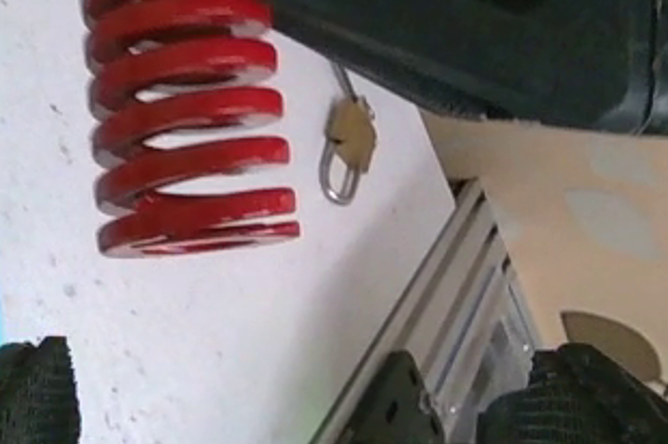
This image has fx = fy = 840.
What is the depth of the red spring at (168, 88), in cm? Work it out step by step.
True span ≈ 2.4 cm
Edge pixels: (91, 95), (261, 81)
Span in pixels = √((261 - 91)² + (95 - 81)²) = 171 px
Depth = focal length × true span / span in pixels = 840 × 2.4 / 171 = 11.8 cm
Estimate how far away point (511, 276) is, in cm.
71.1
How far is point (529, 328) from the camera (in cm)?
71.6
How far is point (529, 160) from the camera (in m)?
0.69
